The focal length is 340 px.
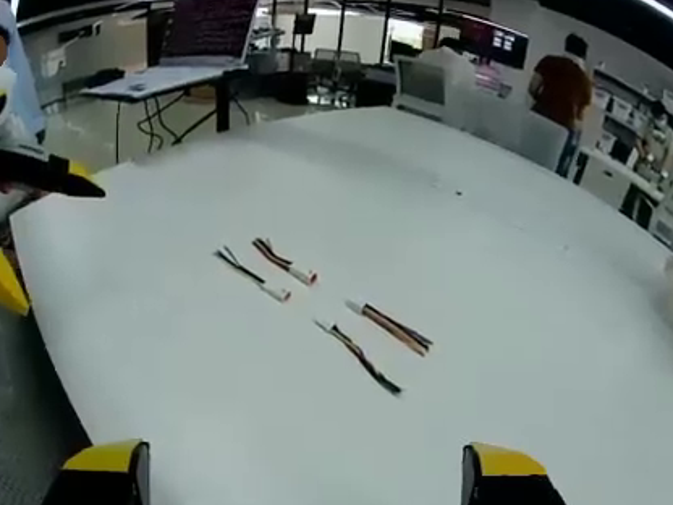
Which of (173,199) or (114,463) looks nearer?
(114,463)

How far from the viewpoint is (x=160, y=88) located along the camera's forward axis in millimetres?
500

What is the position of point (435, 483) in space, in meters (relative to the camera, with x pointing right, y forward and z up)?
(0.068, 0.175, -0.142)

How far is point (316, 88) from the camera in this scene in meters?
4.948

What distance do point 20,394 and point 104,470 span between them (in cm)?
20.2

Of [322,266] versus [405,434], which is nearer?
[405,434]

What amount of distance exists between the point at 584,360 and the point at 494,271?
0.504ft

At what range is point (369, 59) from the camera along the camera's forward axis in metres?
5.155

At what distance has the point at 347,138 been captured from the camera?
0.759 metres

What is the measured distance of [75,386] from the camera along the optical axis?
0.606 feet

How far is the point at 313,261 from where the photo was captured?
0.348 meters

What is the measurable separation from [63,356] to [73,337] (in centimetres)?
2.2

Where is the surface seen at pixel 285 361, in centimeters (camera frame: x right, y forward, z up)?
(-3.7, 24.1, -8.0)

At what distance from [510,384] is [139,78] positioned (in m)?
0.818

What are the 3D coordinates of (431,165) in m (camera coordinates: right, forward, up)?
(0.196, 0.675, 0.181)

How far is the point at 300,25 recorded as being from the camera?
13.679ft

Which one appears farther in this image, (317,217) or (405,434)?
(317,217)

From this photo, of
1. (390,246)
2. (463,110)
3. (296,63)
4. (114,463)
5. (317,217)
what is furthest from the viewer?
(296,63)

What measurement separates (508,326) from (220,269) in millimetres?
291

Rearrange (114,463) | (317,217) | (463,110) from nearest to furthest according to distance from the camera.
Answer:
(114,463)
(317,217)
(463,110)

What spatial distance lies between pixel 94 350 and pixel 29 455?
105 mm

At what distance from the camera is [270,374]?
0.230 meters

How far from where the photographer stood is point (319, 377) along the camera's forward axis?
9.19 inches
